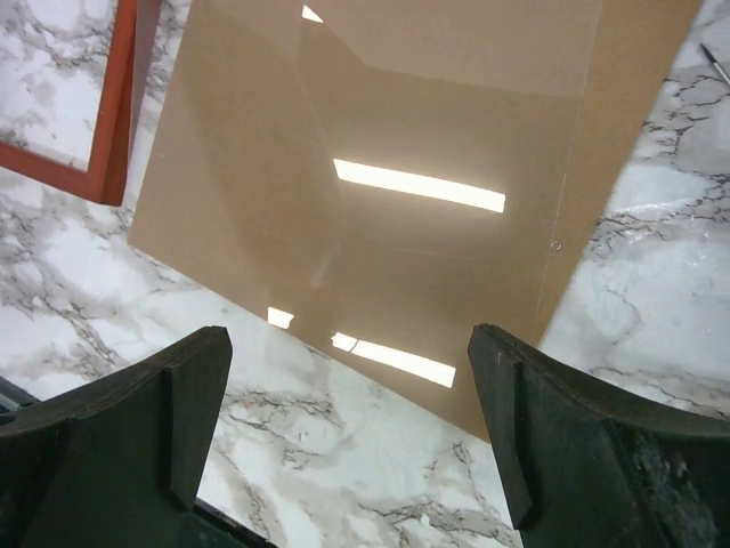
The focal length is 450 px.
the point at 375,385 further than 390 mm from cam nope
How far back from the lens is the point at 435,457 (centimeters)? 26.9
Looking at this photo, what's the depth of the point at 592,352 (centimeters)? 23.3
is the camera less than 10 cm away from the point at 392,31 nope
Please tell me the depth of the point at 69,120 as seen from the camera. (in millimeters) 378
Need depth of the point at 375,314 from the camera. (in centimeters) 27.7
